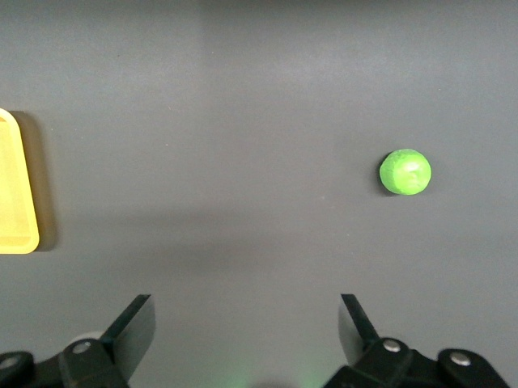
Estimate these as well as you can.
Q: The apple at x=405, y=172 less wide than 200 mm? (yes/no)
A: Yes.
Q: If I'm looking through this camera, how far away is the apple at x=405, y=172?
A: About 47.2 cm.
